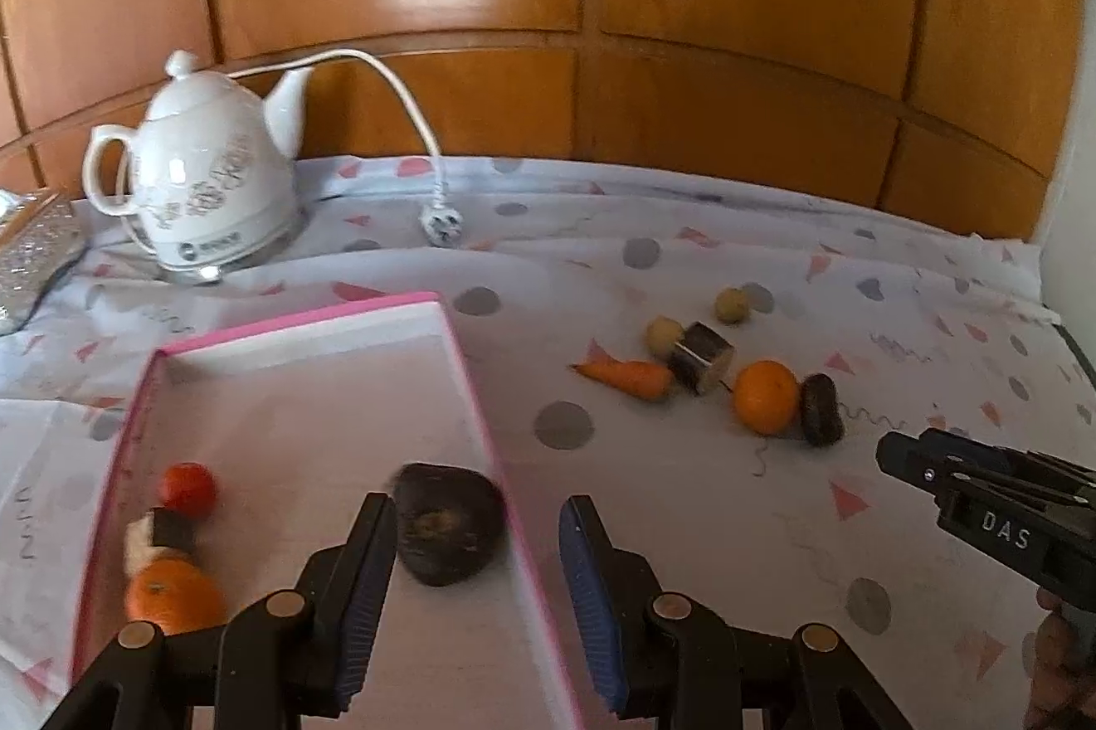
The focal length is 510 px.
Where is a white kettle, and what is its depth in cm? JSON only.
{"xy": [214, 148], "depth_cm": 33.0}
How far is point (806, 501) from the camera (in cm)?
21.4
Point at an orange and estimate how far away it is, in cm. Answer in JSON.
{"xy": [767, 387], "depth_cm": 23.6}
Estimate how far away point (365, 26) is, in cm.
39.8
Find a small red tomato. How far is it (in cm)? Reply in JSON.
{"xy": [187, 492], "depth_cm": 20.2}
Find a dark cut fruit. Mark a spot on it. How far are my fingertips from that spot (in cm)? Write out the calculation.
Where the fingertips would meet: pixel (473, 504), depth ≈ 13.1 cm
Dark cut fruit: pixel (449, 511), depth ≈ 18.6 cm
Forward = object depth - fingertip depth = 18.6 - 13.1 = 5.5 cm
Right of the fingertips ≈ -0.9 cm
Down from the fingertips ≈ 1.7 cm
Straight-line distance = √(forward² + right² + down²) = √(5.5² + (-0.9)² + 1.7²) = 5.8 cm
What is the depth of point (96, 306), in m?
0.368
